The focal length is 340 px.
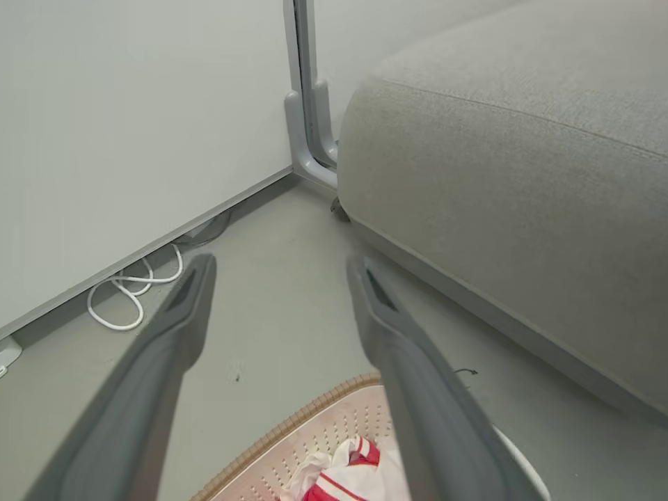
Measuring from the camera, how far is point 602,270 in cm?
32.4

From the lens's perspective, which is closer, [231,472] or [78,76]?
[231,472]

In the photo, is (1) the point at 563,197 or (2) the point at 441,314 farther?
(2) the point at 441,314

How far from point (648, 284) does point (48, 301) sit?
78.1cm

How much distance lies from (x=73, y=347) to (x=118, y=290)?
12.9 cm

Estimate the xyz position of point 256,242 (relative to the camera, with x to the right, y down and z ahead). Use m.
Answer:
(-0.167, -0.017, 0.721)

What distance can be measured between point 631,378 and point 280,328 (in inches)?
17.06

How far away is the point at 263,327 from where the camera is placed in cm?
57.1

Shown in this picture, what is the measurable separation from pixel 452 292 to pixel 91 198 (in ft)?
1.88

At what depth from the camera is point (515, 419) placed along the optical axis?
1.506 ft

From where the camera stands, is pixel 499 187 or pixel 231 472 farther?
pixel 499 187

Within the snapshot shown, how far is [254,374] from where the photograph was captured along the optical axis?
512 millimetres

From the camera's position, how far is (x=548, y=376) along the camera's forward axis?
493 mm

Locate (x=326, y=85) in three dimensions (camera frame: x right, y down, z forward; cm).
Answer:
(-1.5, -36.2, 73.7)

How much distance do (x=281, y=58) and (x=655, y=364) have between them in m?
0.68

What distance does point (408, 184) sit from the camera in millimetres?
448

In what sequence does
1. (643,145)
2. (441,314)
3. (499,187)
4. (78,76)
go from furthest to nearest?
(441,314) → (78,76) → (499,187) → (643,145)

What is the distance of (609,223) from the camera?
1.003 feet

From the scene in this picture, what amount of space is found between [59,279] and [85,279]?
4.2 centimetres

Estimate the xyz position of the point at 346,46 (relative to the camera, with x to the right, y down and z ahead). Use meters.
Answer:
(0.029, -0.444, 0.729)

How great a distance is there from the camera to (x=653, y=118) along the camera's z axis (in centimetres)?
29.1

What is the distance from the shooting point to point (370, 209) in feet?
1.74

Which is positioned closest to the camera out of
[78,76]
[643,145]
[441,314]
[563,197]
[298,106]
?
[643,145]
